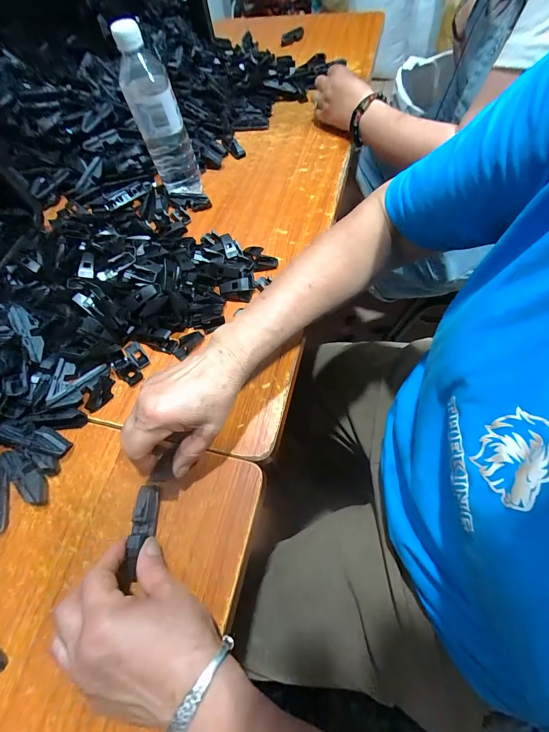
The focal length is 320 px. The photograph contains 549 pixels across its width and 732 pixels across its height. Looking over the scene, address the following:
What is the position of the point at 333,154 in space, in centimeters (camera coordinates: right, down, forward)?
(10.7, -38.7, 55.7)

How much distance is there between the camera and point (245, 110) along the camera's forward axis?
626 millimetres

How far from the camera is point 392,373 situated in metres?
0.464

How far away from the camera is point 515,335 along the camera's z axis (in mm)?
194

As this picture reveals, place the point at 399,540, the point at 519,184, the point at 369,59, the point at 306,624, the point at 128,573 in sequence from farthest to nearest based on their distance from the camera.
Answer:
the point at 369,59
the point at 306,624
the point at 399,540
the point at 128,573
the point at 519,184

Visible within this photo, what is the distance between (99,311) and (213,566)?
0.314 m

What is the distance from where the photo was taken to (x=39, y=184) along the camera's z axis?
1.814 ft

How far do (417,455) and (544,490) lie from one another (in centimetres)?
13.3

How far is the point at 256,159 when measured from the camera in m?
0.573

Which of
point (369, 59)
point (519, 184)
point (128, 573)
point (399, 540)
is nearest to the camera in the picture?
point (519, 184)

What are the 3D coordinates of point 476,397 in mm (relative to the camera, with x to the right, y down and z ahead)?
(143, 22, 220)

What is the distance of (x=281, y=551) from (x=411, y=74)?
48.31 inches

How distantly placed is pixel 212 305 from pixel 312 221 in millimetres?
214

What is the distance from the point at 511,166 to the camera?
19.1cm

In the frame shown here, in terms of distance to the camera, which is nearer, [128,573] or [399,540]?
[128,573]

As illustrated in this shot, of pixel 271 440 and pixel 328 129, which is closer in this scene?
pixel 271 440

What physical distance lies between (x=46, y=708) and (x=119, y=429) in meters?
0.222

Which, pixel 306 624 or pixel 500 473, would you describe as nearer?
pixel 500 473

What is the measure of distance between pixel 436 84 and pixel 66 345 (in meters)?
1.267

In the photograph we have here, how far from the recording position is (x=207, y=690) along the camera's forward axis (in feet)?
0.678

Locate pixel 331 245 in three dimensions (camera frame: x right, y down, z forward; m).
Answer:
(0.056, -0.117, 0.299)

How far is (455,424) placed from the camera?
23.6 cm

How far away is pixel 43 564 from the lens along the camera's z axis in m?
0.315
